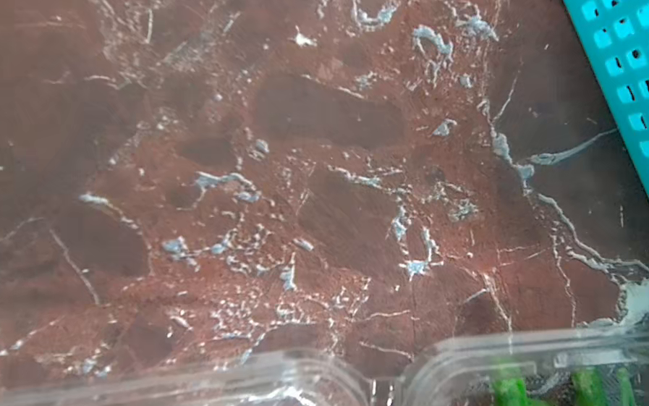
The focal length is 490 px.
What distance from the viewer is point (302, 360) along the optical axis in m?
0.17

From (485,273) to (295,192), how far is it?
77 mm

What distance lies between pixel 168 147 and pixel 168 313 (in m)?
0.05

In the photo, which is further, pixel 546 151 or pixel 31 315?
pixel 546 151

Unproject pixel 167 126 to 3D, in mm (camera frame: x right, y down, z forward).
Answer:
(-50, -24, 164)

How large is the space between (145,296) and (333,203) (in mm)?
66

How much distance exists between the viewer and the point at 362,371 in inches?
6.76

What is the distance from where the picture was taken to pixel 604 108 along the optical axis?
0.620 feet

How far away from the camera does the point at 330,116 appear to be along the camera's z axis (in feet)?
0.56

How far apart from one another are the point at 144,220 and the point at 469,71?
0.12 meters

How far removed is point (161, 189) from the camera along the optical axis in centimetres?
16.4

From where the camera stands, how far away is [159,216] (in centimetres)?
16.4

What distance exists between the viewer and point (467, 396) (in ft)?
0.58

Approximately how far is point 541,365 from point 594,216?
6.0 cm

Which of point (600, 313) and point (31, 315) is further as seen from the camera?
point (600, 313)

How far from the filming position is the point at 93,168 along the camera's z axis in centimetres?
16.1

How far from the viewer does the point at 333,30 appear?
0.17m

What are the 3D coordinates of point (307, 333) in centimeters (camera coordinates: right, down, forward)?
(-0.5, 4.1, 16.9)

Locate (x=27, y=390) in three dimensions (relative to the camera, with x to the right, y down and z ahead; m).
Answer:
(-0.086, 0.051, 0.157)

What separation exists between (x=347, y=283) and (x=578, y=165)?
0.10 m

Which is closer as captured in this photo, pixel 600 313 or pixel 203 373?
pixel 203 373
